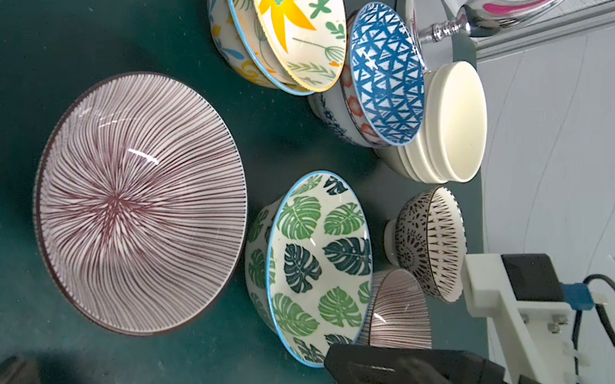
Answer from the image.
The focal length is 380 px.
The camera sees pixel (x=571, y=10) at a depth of 31 inches.
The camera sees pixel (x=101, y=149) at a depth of 7 inches.
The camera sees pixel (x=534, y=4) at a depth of 20 inches.
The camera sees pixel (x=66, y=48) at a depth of 7 inches.
